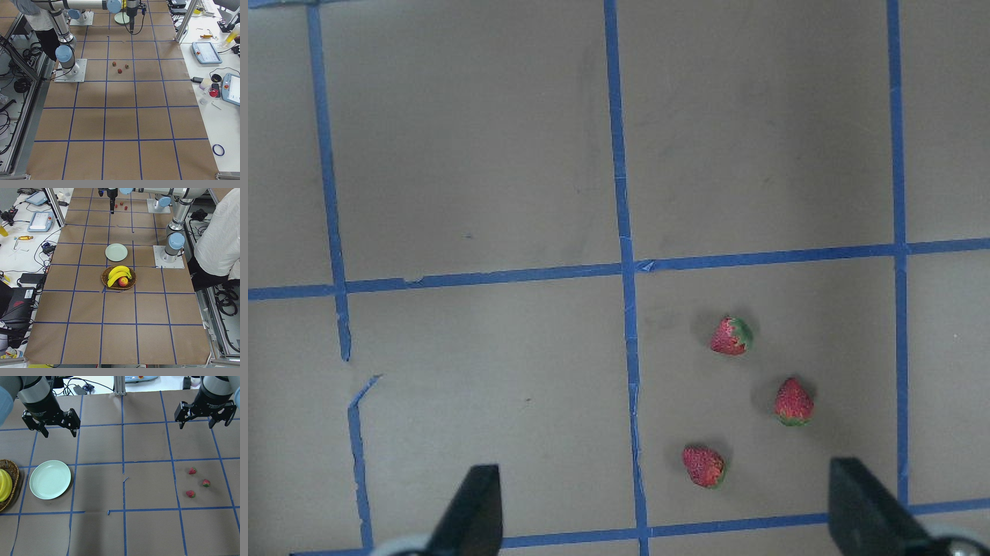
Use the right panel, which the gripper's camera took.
What is the projected distance from the fingertips to the strawberries at pixel [730, 338] along the approach direction?
=> approximately 27.9 cm
How far sideways must you move the gripper to be aligned with the strawberries at pixel [730, 338]?
=> right 7.5 cm
